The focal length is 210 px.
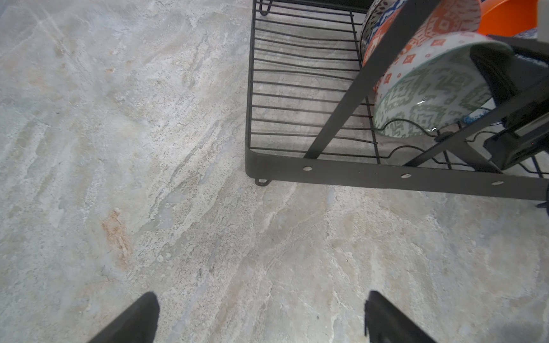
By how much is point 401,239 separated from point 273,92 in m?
0.23

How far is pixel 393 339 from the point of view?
0.08m

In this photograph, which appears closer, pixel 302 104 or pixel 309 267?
pixel 309 267

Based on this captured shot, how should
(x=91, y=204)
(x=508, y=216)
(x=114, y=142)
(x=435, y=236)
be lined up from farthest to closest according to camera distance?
(x=508, y=216)
(x=435, y=236)
(x=114, y=142)
(x=91, y=204)

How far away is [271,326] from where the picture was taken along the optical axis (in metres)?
0.19

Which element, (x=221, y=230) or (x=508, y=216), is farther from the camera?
(x=508, y=216)

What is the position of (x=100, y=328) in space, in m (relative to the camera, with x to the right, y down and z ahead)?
(-0.149, 0.126, 0.169)

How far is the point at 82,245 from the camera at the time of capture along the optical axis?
0.620 ft

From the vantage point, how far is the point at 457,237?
0.844 ft

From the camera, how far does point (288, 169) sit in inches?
8.02

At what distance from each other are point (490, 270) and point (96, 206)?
1.403 feet

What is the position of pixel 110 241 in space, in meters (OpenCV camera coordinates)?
(-0.158, 0.063, 0.195)

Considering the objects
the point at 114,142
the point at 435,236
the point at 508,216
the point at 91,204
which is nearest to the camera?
the point at 91,204

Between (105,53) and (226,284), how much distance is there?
1.022ft

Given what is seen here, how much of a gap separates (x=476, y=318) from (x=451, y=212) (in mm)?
103

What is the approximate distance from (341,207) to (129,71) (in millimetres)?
308

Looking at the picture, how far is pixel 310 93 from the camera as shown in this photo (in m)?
0.30

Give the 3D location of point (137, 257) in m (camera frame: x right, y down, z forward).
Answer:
(-0.131, 0.077, 0.193)

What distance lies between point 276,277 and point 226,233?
0.07 metres

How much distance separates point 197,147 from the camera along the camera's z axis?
0.803 feet

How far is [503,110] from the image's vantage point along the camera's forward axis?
0.450 ft

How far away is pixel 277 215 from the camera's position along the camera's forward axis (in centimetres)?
23.1

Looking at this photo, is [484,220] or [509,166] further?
[484,220]
